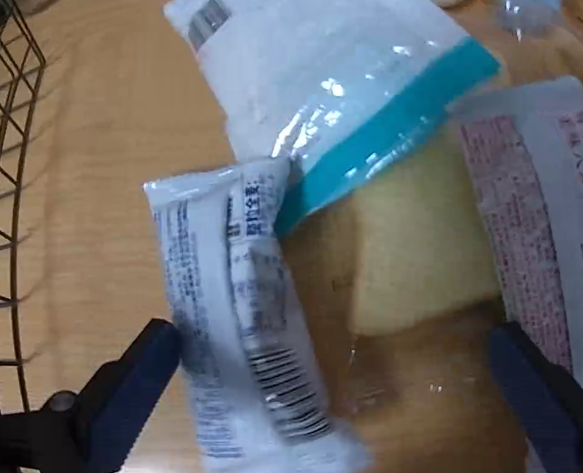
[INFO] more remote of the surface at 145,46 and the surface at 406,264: The surface at 145,46.
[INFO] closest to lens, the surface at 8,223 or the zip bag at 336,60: The zip bag at 336,60.
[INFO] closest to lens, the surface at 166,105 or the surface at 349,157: The surface at 349,157.
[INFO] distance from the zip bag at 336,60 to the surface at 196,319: 0.099 meters.
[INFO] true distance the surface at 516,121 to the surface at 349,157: 0.057 meters.
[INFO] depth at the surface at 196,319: 0.110 meters.
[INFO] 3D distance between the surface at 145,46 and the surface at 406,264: 0.172 meters.
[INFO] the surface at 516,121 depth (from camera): 0.100 meters.
